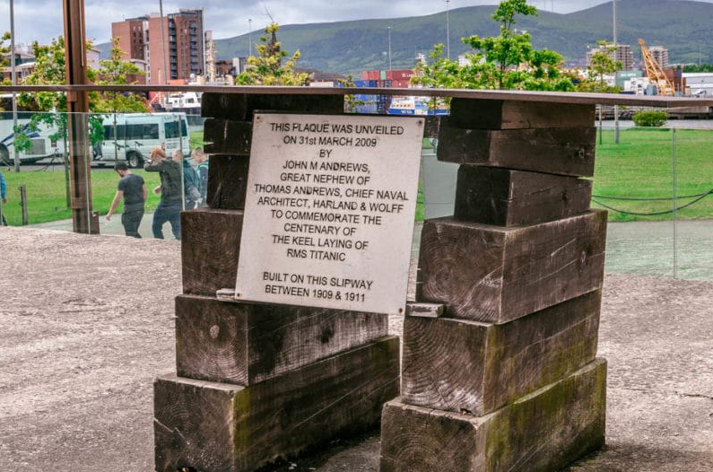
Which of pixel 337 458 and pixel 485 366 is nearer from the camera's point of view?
pixel 485 366

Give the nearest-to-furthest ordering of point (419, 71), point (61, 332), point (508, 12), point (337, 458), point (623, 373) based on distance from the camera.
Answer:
1. point (337, 458)
2. point (623, 373)
3. point (61, 332)
4. point (508, 12)
5. point (419, 71)

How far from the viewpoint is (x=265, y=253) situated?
4.75 meters

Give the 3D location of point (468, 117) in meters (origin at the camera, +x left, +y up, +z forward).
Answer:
(-0.43, 0.45, 4.47)

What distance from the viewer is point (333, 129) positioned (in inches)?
184

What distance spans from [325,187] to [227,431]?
109 centimetres

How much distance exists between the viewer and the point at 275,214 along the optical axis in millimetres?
4752

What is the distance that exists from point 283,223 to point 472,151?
83 cm

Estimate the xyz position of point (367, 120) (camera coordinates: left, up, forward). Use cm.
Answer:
(-4, 45, 461)

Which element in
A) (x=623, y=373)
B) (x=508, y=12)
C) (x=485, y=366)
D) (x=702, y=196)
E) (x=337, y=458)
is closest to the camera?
(x=485, y=366)

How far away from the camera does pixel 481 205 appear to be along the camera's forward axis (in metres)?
4.50

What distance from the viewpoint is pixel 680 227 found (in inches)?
641

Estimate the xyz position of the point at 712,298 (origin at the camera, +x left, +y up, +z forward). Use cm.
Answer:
(-306, -54, 1001)

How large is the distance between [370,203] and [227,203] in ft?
2.28

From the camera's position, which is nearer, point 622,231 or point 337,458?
point 337,458

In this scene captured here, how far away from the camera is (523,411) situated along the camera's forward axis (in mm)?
4680

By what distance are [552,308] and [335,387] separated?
1.17m

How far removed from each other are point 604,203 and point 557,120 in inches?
575

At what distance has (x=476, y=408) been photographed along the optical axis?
14.3ft

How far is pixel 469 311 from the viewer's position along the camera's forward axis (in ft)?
14.4

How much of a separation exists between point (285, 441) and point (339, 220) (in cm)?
111

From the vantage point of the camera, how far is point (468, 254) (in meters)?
4.41

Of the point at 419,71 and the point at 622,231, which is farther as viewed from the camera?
the point at 419,71
